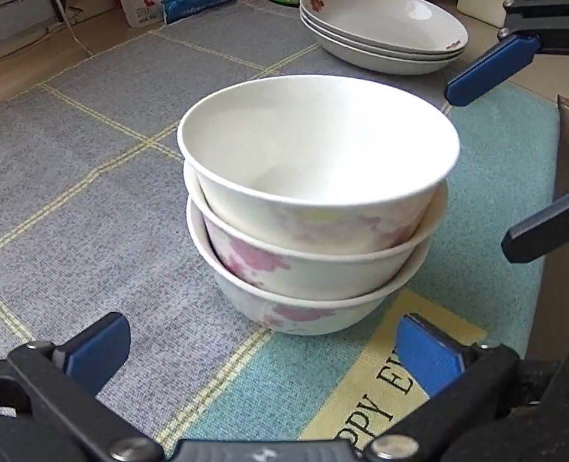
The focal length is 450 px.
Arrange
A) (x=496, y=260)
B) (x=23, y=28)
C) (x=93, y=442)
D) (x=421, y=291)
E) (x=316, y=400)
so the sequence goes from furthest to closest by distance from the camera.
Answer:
1. (x=23, y=28)
2. (x=496, y=260)
3. (x=421, y=291)
4. (x=316, y=400)
5. (x=93, y=442)

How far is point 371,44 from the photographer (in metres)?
0.368

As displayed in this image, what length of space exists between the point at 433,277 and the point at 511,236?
0.348 ft

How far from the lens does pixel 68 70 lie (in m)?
0.381

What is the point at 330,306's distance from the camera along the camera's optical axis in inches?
6.36

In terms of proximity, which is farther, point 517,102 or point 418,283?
point 517,102

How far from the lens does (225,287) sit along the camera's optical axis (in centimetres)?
18.1

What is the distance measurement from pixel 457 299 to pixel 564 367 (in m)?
0.153

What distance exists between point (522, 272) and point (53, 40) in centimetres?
52.1

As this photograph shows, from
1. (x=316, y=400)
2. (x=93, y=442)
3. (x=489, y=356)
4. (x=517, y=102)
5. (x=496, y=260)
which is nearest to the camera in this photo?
(x=93, y=442)

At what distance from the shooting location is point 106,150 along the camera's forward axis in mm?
295

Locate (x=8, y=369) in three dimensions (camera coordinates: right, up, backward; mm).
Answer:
(-64, -34, -87)

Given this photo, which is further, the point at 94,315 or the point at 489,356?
the point at 94,315

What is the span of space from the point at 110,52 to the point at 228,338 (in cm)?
34.7

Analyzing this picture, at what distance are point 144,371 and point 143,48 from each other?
0.354m

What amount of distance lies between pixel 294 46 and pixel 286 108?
26.5 cm

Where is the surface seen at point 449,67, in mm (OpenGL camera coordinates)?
(186, 180, -448)

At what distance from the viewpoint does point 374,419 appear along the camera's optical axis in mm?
183

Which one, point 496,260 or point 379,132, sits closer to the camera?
point 379,132

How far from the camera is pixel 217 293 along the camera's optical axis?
8.74 inches

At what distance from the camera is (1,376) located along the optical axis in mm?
83

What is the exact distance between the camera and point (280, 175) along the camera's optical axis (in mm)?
221

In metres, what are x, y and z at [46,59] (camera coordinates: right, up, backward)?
(-0.250, 0.180, -0.397)
